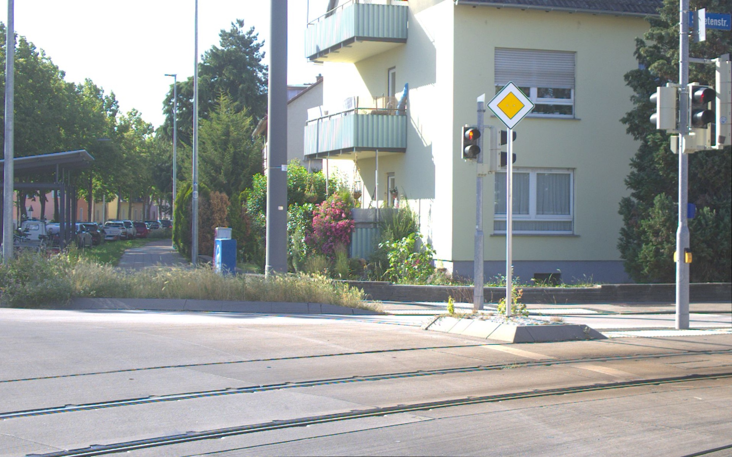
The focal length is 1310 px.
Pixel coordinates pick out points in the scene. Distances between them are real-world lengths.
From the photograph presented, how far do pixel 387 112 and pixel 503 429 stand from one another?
24.0 m

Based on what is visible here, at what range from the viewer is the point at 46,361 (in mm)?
11959

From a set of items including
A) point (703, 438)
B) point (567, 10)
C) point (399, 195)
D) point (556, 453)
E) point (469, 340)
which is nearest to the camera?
point (556, 453)

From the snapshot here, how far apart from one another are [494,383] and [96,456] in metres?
4.47

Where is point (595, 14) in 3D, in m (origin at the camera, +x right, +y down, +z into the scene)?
(5.45, -4.90, 30.74)

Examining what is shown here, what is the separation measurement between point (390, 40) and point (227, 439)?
82.4ft

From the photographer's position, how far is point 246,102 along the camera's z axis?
238 ft

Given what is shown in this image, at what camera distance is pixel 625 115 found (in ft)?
102

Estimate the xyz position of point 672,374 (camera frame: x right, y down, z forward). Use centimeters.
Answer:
(291, 141, 1230)

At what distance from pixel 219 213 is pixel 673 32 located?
18473 millimetres

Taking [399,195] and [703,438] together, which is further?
[399,195]

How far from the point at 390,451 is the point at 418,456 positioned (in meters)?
0.20

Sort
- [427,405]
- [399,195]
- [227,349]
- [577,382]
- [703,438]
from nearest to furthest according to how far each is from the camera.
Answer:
[703,438]
[427,405]
[577,382]
[227,349]
[399,195]

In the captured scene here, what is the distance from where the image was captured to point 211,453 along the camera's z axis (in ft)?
26.2

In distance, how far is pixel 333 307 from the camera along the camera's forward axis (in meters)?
20.6

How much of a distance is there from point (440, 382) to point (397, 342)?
303cm

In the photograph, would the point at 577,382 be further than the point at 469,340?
No

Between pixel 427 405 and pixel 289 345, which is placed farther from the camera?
pixel 289 345

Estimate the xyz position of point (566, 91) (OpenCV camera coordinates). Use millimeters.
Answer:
(4831, -3143, 31129)

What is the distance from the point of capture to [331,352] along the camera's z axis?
13248 millimetres

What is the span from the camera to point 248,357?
41.1 ft

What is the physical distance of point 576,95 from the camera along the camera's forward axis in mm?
31269

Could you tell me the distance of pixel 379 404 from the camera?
10065mm
